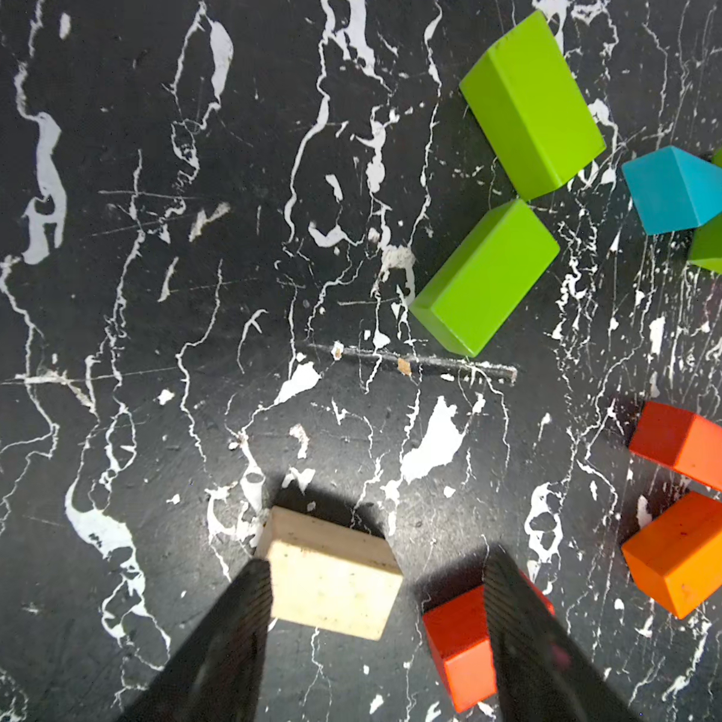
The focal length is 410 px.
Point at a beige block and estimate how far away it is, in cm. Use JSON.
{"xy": [335, 567], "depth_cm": 16.4}
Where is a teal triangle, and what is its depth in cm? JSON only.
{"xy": [716, 186], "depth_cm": 19.3}
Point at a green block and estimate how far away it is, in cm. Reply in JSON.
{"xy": [520, 88], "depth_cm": 16.4}
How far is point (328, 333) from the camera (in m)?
0.18
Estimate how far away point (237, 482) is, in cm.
17.9
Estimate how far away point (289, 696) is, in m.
0.20
